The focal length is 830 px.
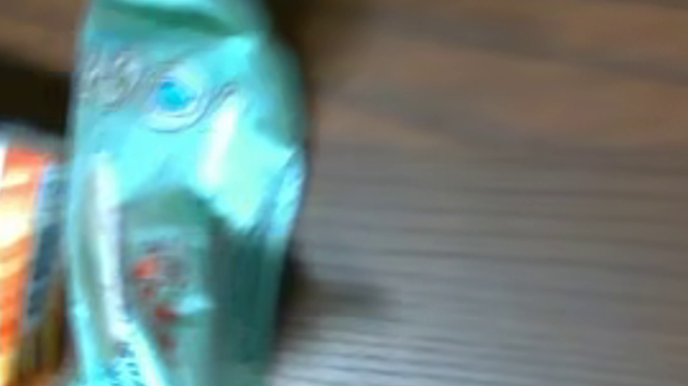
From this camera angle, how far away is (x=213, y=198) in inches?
6.94

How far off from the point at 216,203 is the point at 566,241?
3.19 inches

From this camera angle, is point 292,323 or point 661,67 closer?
point 661,67

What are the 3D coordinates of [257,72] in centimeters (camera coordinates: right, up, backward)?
(-1.7, 2.3, -16.1)

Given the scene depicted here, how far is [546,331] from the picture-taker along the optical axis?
203 mm

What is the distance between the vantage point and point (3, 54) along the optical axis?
0.213m

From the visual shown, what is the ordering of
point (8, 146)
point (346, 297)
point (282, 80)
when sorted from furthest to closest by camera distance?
point (346, 297) → point (8, 146) → point (282, 80)

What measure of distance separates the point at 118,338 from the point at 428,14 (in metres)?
0.099

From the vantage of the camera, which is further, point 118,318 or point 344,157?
point 344,157

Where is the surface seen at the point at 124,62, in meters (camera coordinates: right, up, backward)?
(-0.045, 0.027, -0.170)

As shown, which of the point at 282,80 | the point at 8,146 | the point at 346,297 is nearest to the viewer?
the point at 282,80

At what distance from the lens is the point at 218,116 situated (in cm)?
16.3

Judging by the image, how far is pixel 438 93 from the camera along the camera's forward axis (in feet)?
0.647

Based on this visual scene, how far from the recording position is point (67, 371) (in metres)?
0.227

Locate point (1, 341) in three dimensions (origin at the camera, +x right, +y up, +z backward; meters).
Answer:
(-0.085, -0.036, -0.195)

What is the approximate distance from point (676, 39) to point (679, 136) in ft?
0.067

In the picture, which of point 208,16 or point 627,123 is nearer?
point 208,16

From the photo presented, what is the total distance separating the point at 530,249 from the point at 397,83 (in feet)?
0.162

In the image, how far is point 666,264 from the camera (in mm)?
196

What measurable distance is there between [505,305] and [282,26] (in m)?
0.084

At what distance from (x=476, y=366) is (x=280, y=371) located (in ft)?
0.164

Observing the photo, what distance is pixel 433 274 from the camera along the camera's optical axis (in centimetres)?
20.5

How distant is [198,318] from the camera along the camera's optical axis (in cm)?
17.5
